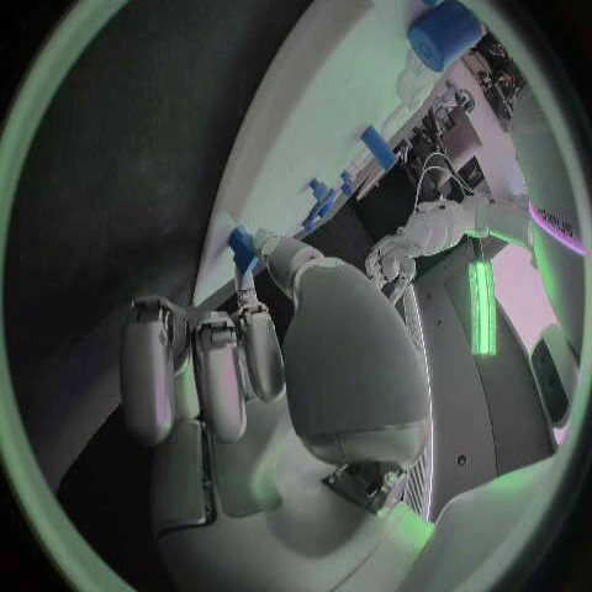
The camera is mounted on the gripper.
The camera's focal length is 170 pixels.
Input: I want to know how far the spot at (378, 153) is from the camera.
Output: Somewhere near 120 mm.
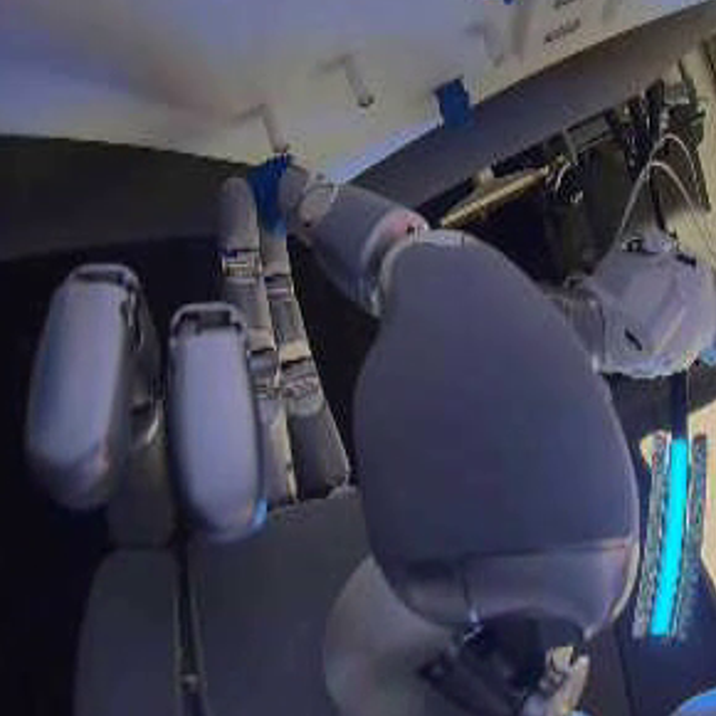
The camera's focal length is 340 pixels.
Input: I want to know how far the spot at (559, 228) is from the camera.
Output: Somewhere near 2048 mm.
